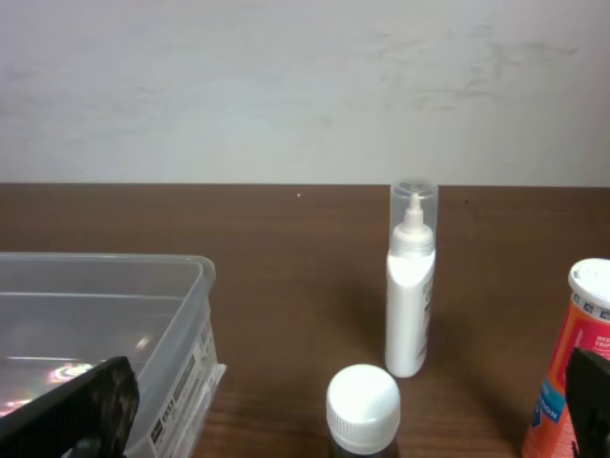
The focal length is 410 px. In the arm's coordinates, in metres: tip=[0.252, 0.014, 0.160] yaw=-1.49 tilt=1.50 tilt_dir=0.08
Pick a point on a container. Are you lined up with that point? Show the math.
Container: pixel (40, 313)
Where the gripper would land, going straight down: below the image
Error right in the image ≈ -0.233 m
Error up in the image ≈ 0.177 m
Image right, in the arm's axes = (cos(yaw), sin(yaw)) = (cos(-1.49), sin(-1.49)) = (0.081, -0.997)
Image up, in the arm's axes = (-sin(yaw), cos(yaw)) = (0.997, 0.081)
Move = error right * image right + error up * image up = -0.233 * (0.081, -0.997) + 0.177 * (0.997, 0.081) = (0.158, 0.247) m
Target = tip + move = (0.252, 0.014) + (0.158, 0.247) = (0.410, 0.261) m
Distance to move = sqrt(0.158^2 + 0.247^2) = 0.293 m
Lined up (within 0.02 m)? 0.293 >= 0.02, so no
